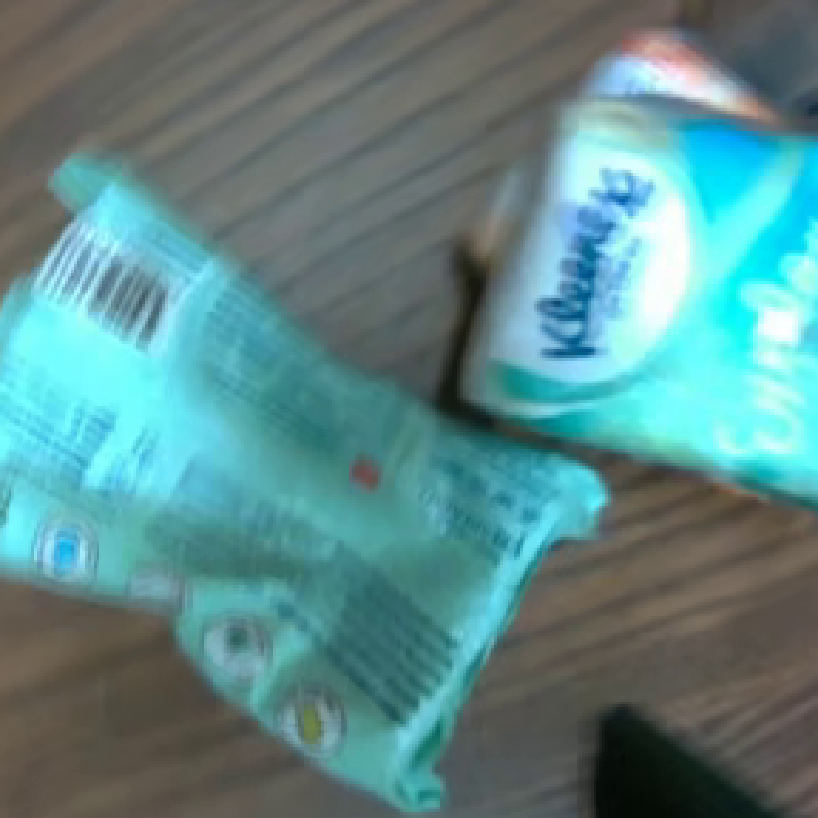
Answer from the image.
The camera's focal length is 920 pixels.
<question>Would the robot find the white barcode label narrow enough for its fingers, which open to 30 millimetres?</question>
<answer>yes</answer>
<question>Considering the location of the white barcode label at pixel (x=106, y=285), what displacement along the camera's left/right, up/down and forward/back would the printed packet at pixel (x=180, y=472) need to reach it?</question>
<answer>left by 14 millimetres / up by 35 millimetres / forward by 3 millimetres</answer>
